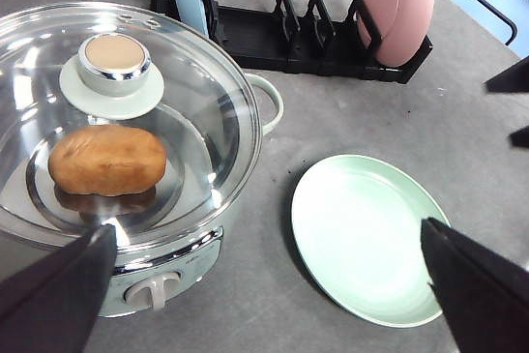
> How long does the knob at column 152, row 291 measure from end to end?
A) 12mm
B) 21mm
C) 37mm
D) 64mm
C)
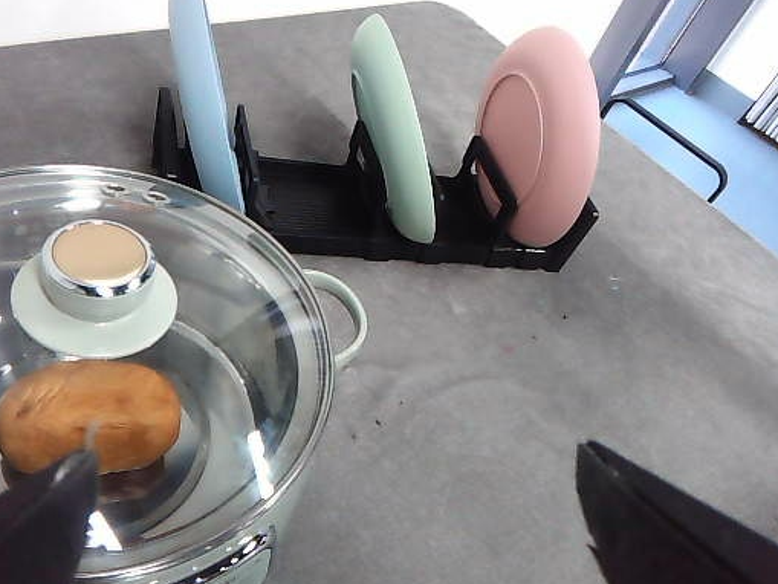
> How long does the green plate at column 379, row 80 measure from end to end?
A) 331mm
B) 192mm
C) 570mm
B)
